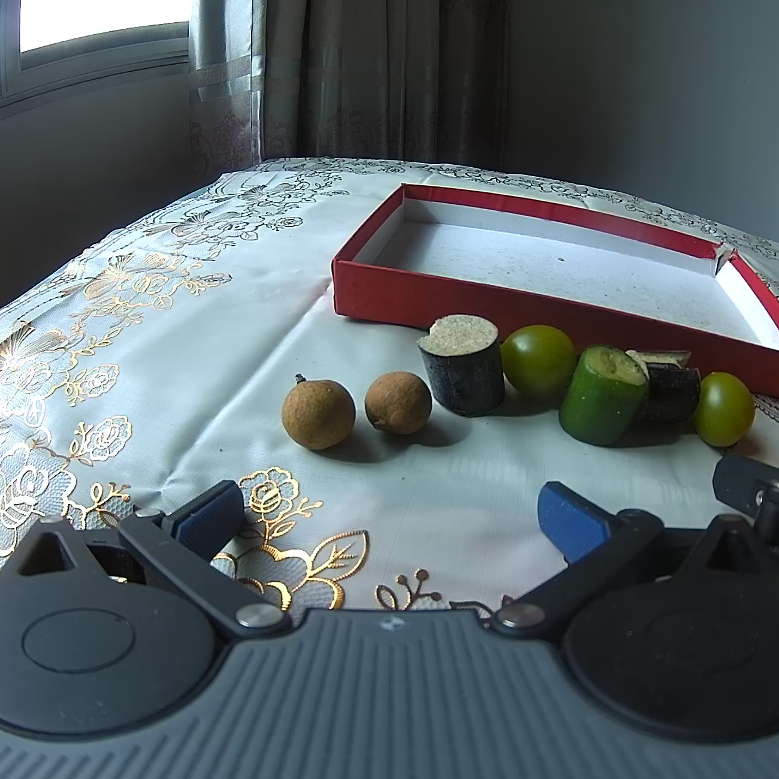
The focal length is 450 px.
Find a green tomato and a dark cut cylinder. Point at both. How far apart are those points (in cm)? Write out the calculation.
Green tomato: at (725, 412), depth: about 16.3 cm
Dark cut cylinder: at (462, 347), depth: about 18.1 cm
Gap across the image: about 12.8 cm
Depth gap = 18.1 - 16.3 = 1.8 cm
Distance = sqrt(gap across the image^2 + depth gap^2) = sqrt(12.8^2 + 1.8^2) = 12.9 cm
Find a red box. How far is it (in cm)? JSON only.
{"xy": [435, 253], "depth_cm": 32.5}
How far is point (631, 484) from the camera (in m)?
0.160
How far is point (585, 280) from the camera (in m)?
0.303
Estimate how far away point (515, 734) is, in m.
0.037
